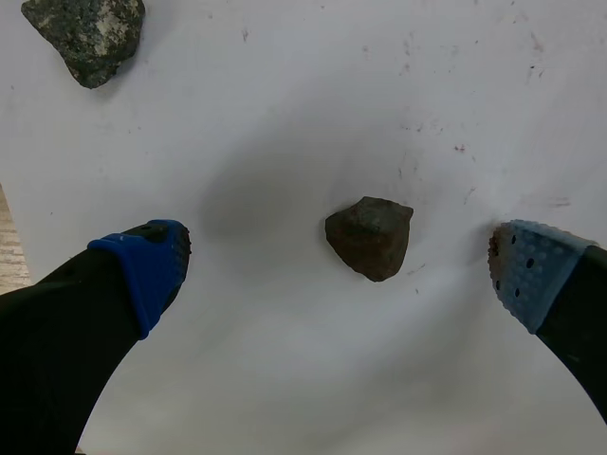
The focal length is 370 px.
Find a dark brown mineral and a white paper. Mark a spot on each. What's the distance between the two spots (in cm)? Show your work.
Dark brown mineral: at (370, 238), depth ~ 10.0 cm
White paper: at (285, 380), depth ~ 14.9 cm
Gap in the image plane ~ 6.3 cm
Depth gap = 14.9 - 10.0 = 4.9 cm
Straight-line distance = sqrt(gap in the image plane**2 + depth gap**2) = sqrt(6.3**2 + 4.9**2) = 8.0 cm
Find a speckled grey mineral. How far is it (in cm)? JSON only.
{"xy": [86, 32], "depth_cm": 8.5}
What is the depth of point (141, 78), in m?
0.104
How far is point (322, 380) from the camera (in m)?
0.148
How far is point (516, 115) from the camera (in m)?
0.103
